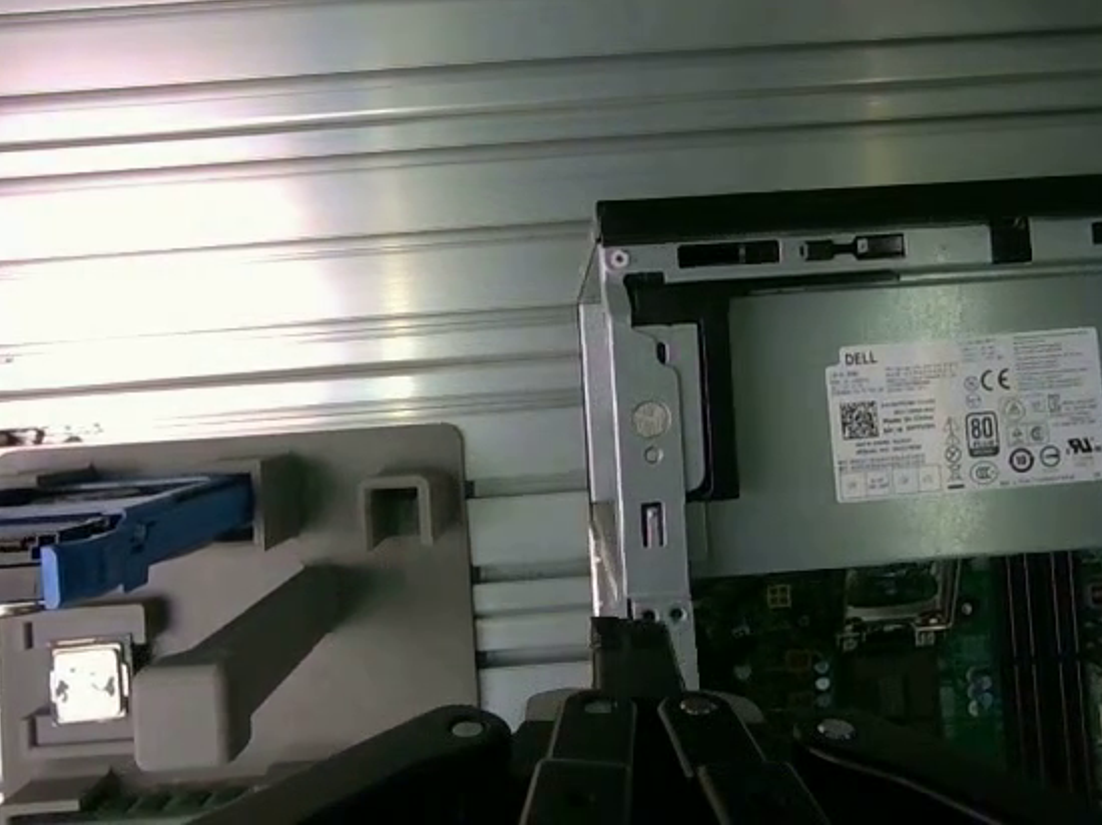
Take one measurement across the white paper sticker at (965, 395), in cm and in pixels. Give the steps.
Physical span: about 4.2 cm
Endpoints: (961, 339), (973, 488)
Span in the image = sqrt((973 - 961)^2 + (488 - 339)^2) = 149 px
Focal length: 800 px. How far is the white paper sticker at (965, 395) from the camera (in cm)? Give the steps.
Distance = focal length * physical span / span in the image = 800 * 4.2 / 149 = 22.6 cm
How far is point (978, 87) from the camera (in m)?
0.385
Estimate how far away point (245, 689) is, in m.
0.243
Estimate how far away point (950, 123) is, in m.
0.384
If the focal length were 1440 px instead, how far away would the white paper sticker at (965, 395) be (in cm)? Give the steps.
Distance = focal length * physical span / span in the image = 1440 * 4.2 / 149 = 40.6 cm
